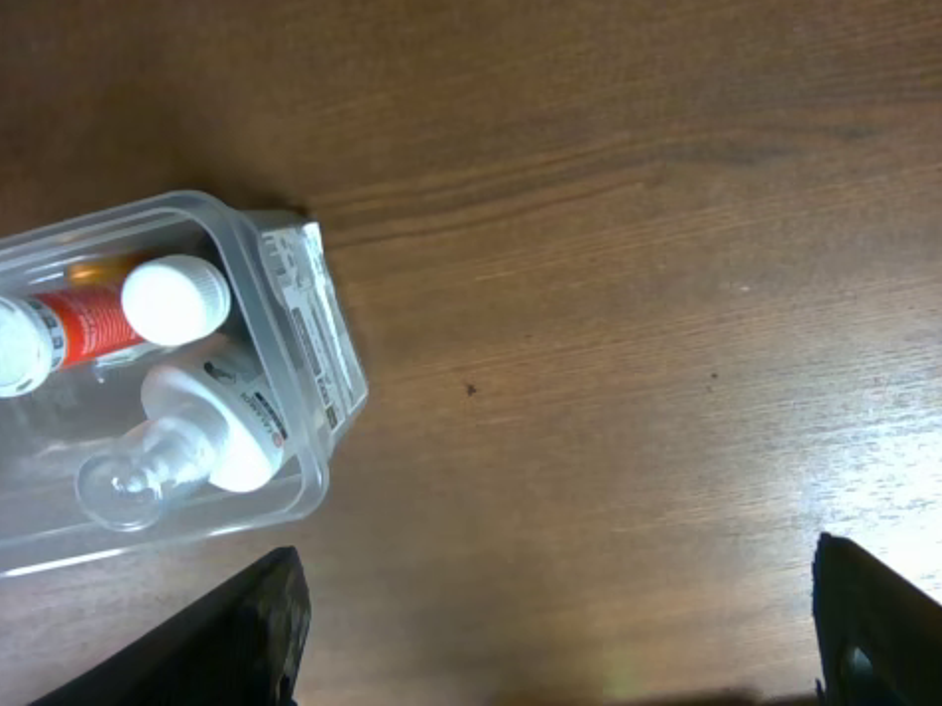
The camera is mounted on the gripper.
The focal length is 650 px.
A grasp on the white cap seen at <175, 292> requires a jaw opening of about 4 cm.
